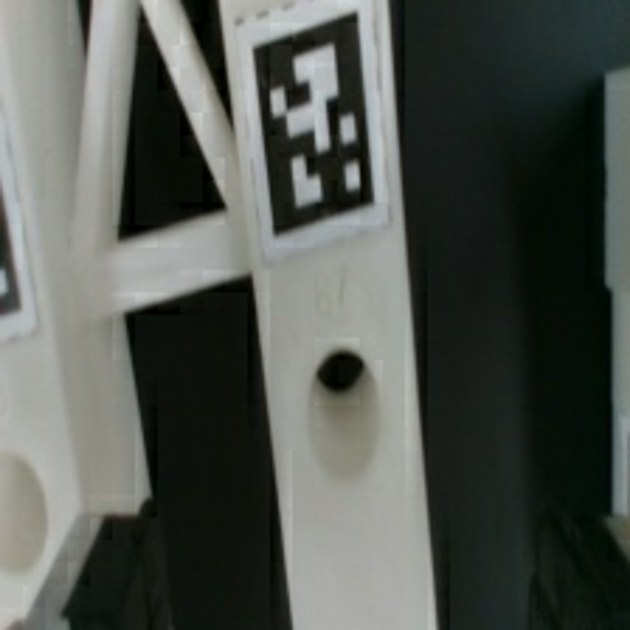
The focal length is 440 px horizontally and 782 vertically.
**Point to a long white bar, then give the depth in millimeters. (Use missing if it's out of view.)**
(338,423), 107 millimetres

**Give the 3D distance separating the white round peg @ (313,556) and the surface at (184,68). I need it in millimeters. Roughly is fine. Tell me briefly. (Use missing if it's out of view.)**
missing

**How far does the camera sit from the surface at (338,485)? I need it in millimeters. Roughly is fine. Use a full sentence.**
The surface at (338,485) has a depth from the camera of 92 millimetres.

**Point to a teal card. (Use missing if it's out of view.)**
missing

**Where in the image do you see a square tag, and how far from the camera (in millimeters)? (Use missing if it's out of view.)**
(310,113), 83 millimetres

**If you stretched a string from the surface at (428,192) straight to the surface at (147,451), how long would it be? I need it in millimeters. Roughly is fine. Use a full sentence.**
The segment joining the surface at (428,192) and the surface at (147,451) has a length of 85 millimetres.

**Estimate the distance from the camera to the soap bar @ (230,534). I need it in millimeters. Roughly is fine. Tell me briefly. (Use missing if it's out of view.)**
missing

